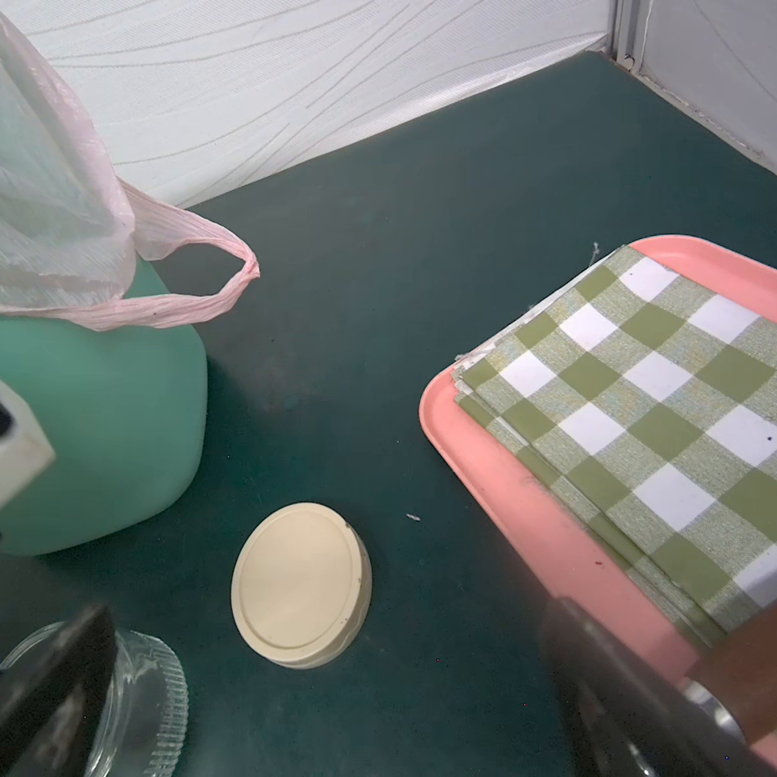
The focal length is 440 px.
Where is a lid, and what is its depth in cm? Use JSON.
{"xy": [303, 564], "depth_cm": 25.2}
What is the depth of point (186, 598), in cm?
28.2
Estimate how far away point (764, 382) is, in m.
0.23
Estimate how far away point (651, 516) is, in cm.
21.4
